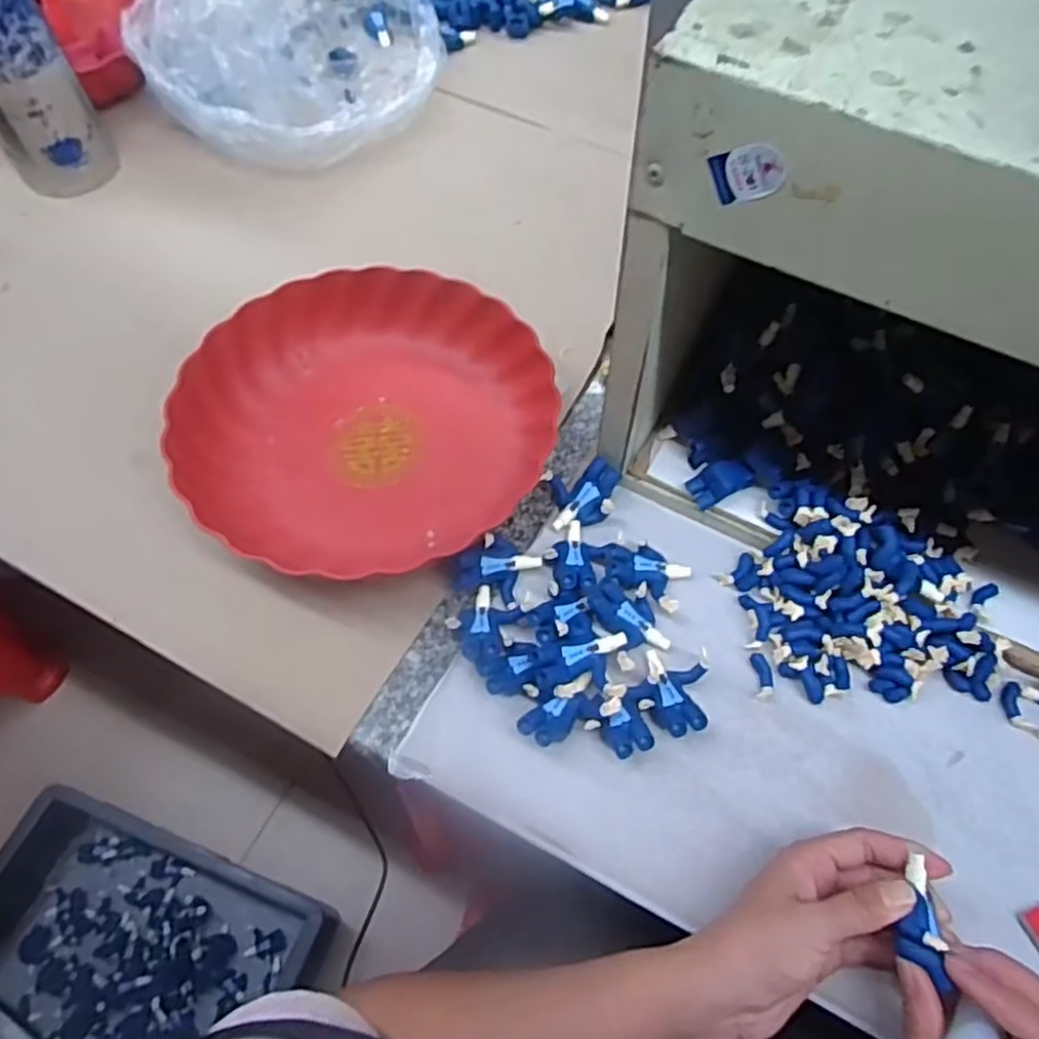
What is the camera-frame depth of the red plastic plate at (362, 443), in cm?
48.8
